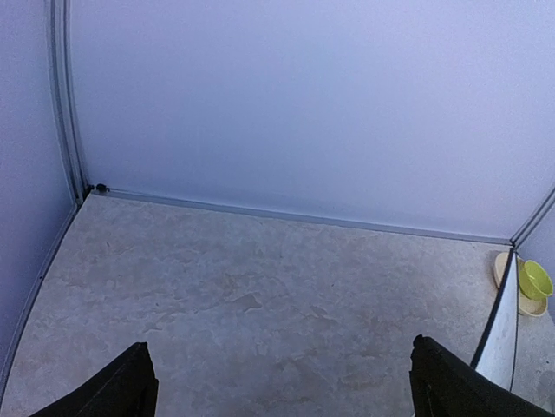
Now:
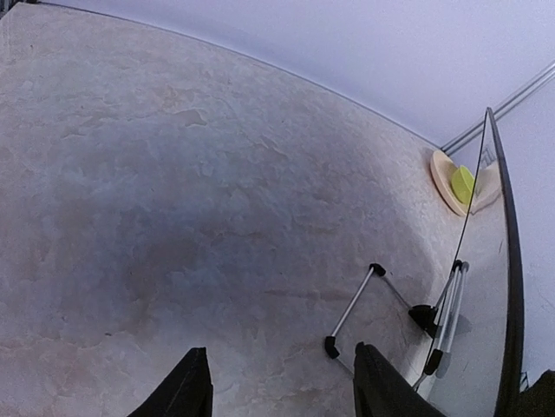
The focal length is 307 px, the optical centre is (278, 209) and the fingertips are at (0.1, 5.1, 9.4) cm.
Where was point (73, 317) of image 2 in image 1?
out of view
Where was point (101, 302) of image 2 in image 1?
out of view
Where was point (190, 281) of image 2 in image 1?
out of view
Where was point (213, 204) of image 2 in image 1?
[268, 378]
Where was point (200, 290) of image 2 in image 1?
out of view
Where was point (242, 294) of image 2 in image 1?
out of view
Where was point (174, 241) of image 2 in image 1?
[236, 411]
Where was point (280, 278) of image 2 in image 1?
out of view
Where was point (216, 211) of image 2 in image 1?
[270, 384]
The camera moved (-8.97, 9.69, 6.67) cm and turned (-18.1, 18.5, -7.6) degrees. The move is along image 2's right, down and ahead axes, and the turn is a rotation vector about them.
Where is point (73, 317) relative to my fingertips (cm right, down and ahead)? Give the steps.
Same point in image 1: out of view, so can't triangulate
Estimated depth ≈ 19.4 cm
Right of the camera ≈ -16.2 cm
Down from the camera ≈ 8.5 cm
From the fingertips = (right, down, depth) - fingertips = (-16.2, 8.5, 19.4) - (0.1, 5.1, 9.4) = (-16.3, 3.4, 10.0) cm
Between the fingers? no
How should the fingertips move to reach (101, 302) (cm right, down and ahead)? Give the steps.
Same point in image 1: out of view, so can't triangulate
Estimated depth ≈ 21.3 cm
Right of the camera ≈ -14.3 cm
Down from the camera ≈ 7.6 cm
From the fingertips = (right, down, depth) - fingertips = (-14.3, 7.6, 21.3) - (0.1, 5.1, 9.4) = (-14.4, 2.5, 11.9) cm
Between the fingers? no
